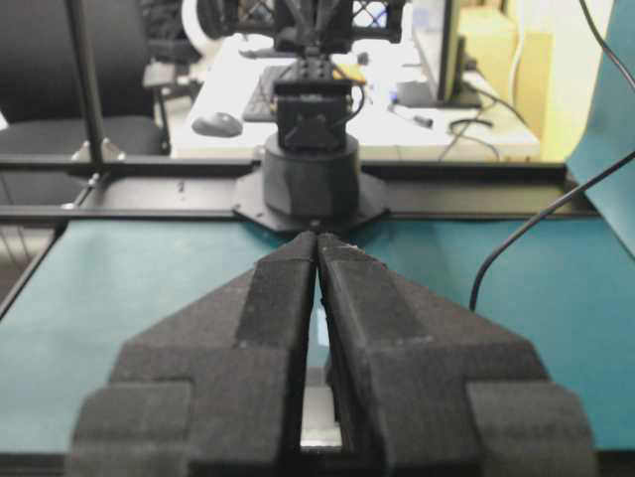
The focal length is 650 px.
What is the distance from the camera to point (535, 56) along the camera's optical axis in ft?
5.947

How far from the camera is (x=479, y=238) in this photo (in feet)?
2.539

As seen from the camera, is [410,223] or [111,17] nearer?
[410,223]

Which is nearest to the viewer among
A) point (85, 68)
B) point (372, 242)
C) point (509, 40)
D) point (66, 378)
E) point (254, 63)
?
point (66, 378)

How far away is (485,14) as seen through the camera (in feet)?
6.661

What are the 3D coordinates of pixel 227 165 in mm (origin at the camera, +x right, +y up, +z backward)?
(-122, 116, -914)

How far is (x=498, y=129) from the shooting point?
121.4 centimetres

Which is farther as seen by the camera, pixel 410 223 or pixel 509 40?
pixel 509 40

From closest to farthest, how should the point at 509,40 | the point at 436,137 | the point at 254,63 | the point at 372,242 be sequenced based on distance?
1. the point at 372,242
2. the point at 436,137
3. the point at 254,63
4. the point at 509,40

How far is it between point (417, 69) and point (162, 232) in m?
0.983

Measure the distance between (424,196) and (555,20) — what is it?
116.6cm

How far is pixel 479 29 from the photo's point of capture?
1.816 m

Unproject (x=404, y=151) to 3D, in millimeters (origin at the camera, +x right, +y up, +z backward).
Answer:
(157, 166, -1120)

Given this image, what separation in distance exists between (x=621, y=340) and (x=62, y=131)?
5.588ft

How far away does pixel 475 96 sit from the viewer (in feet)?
4.452

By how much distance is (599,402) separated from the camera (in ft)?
1.791

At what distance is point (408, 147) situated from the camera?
1.118 m

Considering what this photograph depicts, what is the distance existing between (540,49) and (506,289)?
133.8 cm

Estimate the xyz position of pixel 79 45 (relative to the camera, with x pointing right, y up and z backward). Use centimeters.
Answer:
(-30.2, 26.0, -82.9)

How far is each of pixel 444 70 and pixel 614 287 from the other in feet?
2.264

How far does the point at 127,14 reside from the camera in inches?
73.83

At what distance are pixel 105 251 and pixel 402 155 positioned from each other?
0.575 metres

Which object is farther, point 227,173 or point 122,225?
point 227,173
